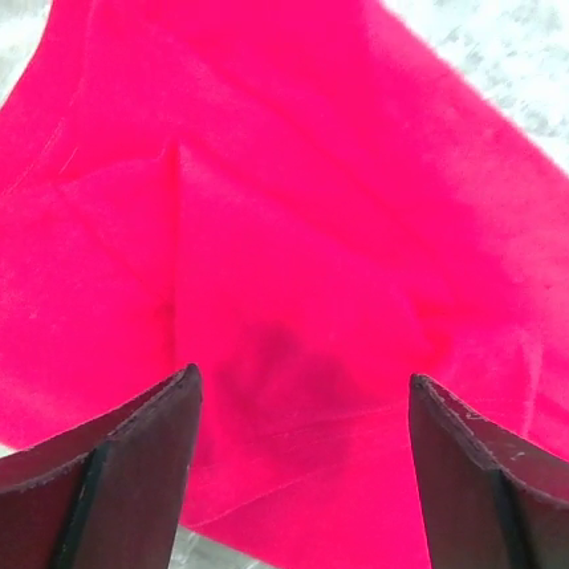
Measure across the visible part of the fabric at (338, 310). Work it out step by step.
Real span ≈ 23.7 cm
Edges: (233, 546), (448, 68)
Span in pixels = √((448 − 233)² + (546 − 68)²) = 524 px
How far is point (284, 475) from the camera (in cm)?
23.8
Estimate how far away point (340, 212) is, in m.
0.221
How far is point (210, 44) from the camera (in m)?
0.192
